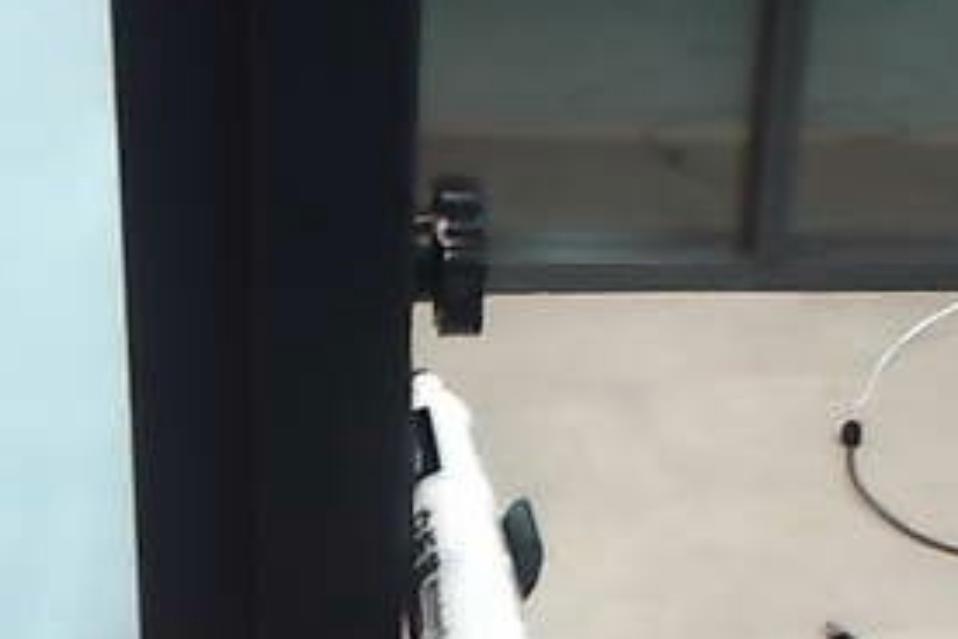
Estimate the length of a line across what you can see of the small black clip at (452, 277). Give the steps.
Real span ~ 2.1 cm
Endpoints: (452, 178), (452, 335)
Span in pixels = 335 - 178 = 157 px
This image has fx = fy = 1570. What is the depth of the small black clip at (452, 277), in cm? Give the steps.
Depth = focal length * real span / span in pixels = 1570 * 2.1 / 157 = 21.0 cm
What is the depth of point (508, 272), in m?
2.39
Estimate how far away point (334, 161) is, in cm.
19.2
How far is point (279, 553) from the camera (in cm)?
21.3
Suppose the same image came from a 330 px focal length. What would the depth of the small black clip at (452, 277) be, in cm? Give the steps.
Depth = focal length * real span / span in pixels = 330 * 2.1 / 157 = 4.4 cm
